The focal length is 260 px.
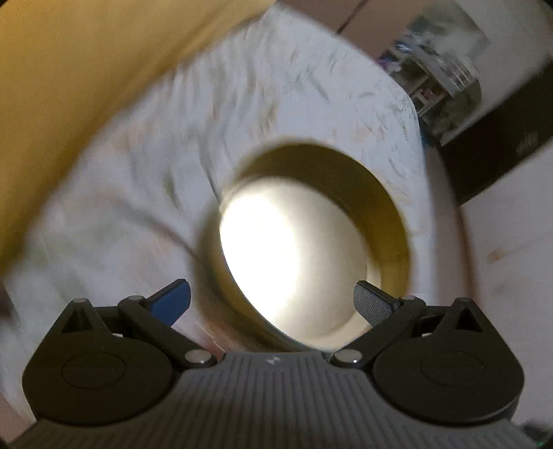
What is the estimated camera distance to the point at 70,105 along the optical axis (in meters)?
0.18

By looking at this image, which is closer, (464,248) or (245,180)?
(245,180)

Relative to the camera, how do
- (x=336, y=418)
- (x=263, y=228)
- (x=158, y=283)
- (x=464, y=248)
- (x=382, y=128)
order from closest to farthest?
(x=336, y=418), (x=158, y=283), (x=263, y=228), (x=382, y=128), (x=464, y=248)

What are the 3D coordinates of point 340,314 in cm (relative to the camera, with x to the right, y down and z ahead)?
(9.5, 12.5, 34.9)

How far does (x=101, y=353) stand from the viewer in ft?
0.17

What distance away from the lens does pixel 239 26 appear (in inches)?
20.31

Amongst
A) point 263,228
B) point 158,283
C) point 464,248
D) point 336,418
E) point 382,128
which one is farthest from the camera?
point 464,248

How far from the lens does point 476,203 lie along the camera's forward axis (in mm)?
1788

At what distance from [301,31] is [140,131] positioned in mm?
665

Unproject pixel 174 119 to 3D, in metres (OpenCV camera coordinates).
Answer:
(-0.147, -0.158, 0.337)

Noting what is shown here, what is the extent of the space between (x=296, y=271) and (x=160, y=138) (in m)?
0.26

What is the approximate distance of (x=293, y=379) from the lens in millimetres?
54

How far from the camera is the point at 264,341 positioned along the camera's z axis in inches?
11.14

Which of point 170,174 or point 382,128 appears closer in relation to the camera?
point 170,174

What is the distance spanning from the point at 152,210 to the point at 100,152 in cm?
11.0

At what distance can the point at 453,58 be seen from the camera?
177.6 cm

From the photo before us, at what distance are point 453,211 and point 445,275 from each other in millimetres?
787

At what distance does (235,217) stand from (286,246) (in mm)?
79

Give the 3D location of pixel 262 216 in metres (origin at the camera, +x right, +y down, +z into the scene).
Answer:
(-0.017, -0.014, 0.357)

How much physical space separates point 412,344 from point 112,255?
288 mm

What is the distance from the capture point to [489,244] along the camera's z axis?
1.60 meters

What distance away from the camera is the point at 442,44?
68.17 inches

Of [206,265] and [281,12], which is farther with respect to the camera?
[281,12]
